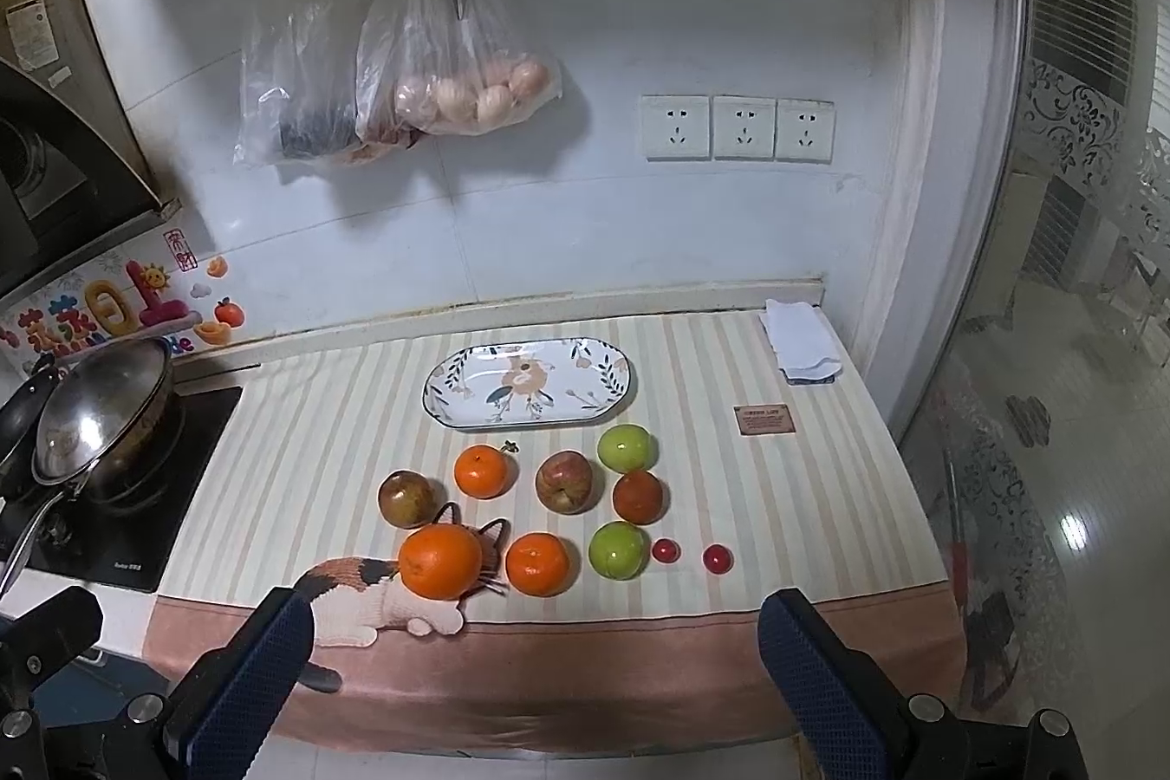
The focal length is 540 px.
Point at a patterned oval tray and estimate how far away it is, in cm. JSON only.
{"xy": [546, 380], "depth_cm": 70.8}
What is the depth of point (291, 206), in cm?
65.2
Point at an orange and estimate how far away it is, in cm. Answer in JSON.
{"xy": [440, 560], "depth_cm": 49.3}
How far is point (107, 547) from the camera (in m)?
0.63
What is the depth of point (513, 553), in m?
0.51
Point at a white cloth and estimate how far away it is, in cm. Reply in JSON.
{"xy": [801, 336], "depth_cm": 67.2}
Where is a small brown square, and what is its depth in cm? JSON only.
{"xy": [753, 419], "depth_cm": 62.4}
